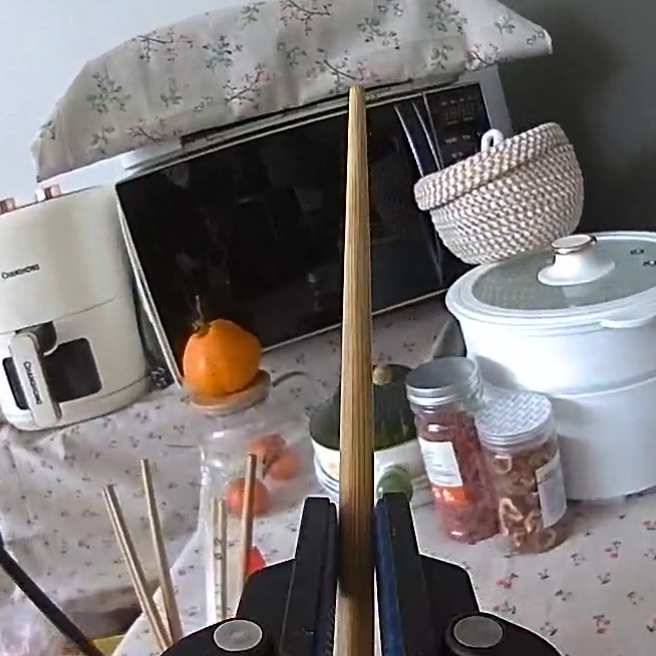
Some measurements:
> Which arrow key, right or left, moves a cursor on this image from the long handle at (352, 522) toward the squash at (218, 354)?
left
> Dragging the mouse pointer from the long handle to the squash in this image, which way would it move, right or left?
left
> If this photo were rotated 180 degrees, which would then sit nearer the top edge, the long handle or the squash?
the long handle
